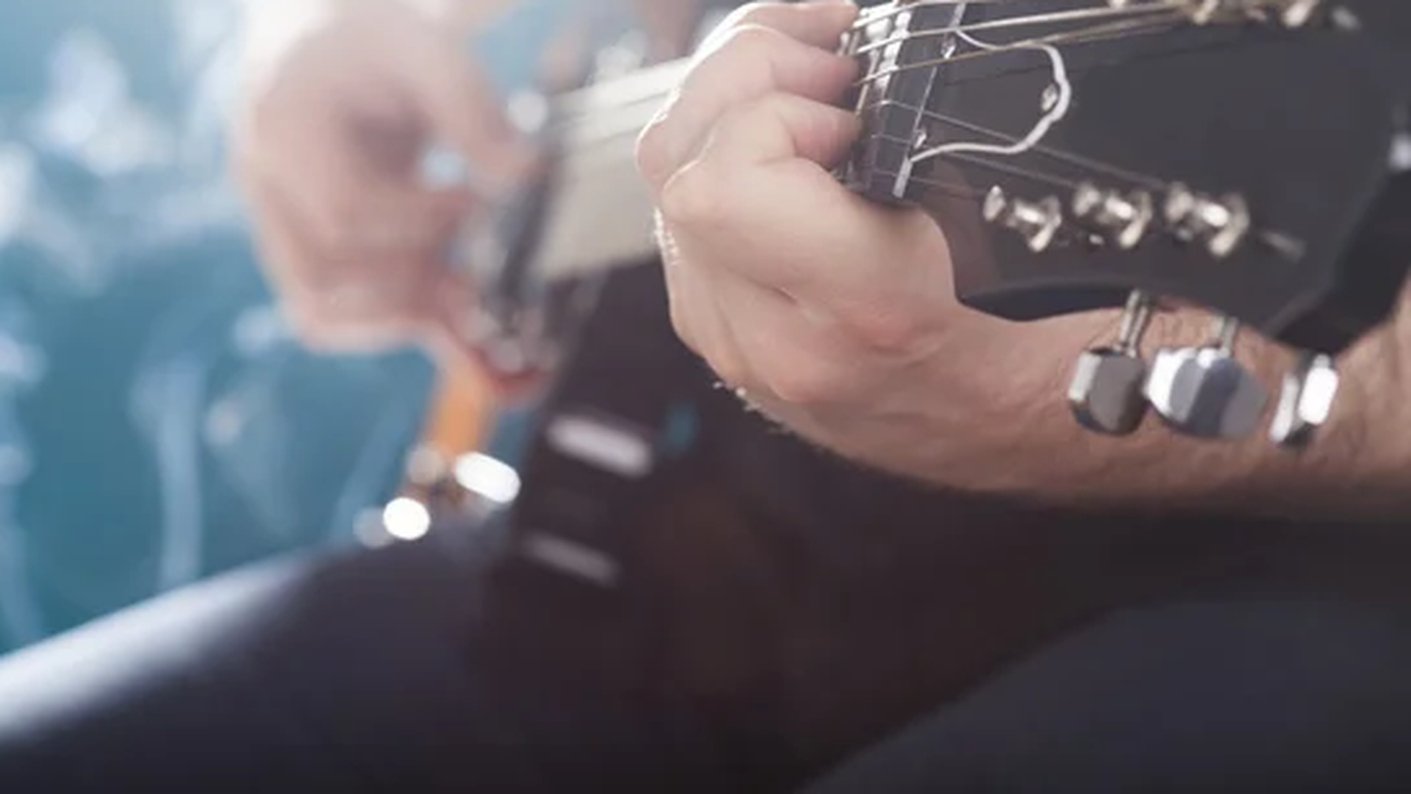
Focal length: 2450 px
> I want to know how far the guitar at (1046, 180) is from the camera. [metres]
~1.090 metres
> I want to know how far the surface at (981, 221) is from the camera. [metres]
~1.109 metres
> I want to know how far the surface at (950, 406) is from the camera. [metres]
~1.310 metres
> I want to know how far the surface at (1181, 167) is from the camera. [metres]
~1.041 metres
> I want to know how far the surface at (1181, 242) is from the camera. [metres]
~1.032 metres
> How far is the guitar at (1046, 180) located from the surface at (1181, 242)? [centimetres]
~8.0 centimetres
